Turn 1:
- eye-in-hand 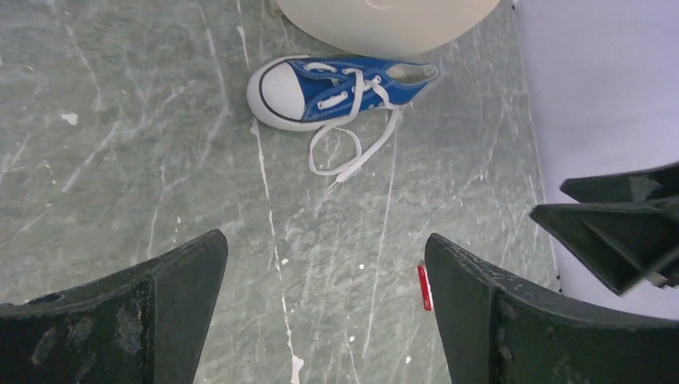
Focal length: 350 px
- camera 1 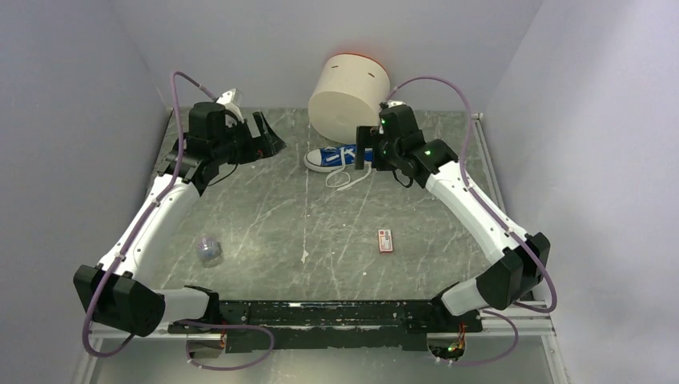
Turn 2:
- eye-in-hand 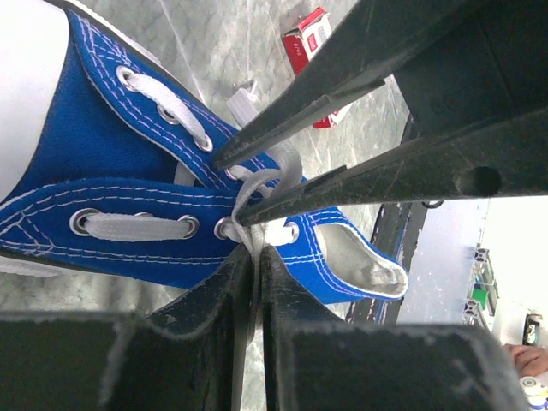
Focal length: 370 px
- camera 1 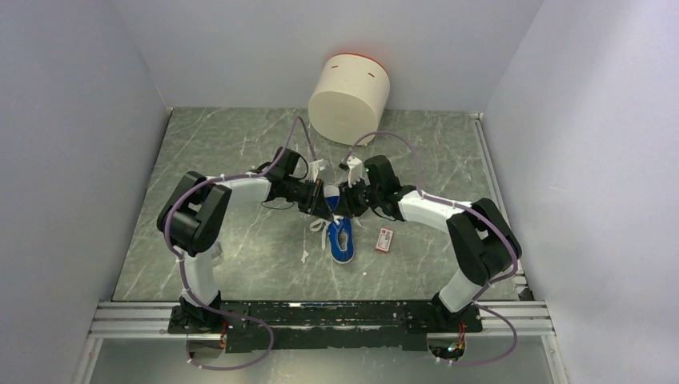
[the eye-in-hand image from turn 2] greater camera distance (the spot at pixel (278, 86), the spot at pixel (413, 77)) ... The spot at pixel (278, 86)
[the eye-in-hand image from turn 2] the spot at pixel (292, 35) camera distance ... 9.2in
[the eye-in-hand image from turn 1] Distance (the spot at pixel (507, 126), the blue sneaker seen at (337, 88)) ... 16.9in
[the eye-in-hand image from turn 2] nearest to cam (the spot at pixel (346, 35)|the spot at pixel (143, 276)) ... The spot at pixel (346, 35)
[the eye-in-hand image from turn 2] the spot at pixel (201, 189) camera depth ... 5.2in
